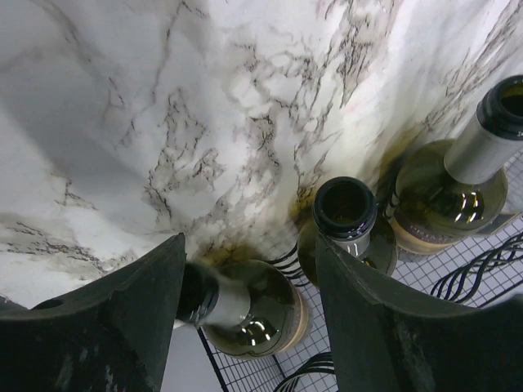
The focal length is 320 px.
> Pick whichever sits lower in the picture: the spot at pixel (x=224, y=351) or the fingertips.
the spot at pixel (x=224, y=351)
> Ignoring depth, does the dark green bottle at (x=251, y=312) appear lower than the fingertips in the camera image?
yes
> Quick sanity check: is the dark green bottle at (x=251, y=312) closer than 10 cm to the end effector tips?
yes
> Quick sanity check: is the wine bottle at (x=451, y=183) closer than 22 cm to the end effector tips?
yes
